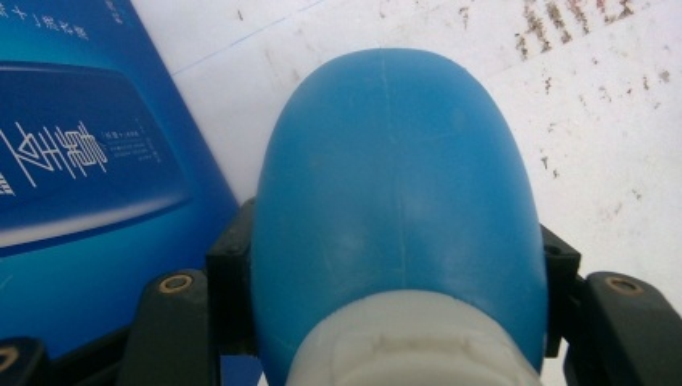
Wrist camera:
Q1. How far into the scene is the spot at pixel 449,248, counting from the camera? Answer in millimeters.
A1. about 65 mm

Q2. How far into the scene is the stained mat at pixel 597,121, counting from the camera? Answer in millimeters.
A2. about 203 mm

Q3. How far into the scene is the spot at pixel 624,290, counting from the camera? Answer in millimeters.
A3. about 68 mm

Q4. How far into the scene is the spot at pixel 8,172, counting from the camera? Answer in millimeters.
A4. about 95 mm

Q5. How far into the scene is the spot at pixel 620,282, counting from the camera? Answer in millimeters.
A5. about 70 mm

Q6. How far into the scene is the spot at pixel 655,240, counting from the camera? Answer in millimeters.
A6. about 218 mm

